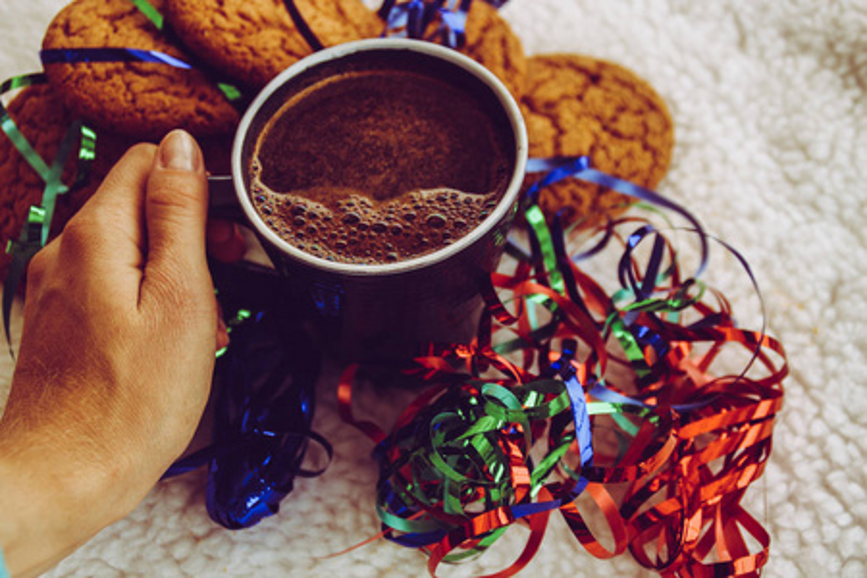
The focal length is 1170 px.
Between the ginger cookie seen at (596, 130) and the hot coffee seen at (382, 160), the nearer to the camera turns out to be the hot coffee.
The width across the hot coffee seen at (382, 160) works out to 77mm.
The dark ceramic mug seen at (409, 282) has a width of 88mm.
The estimated width of the ginger cookie seen at (596, 130) is 58mm.
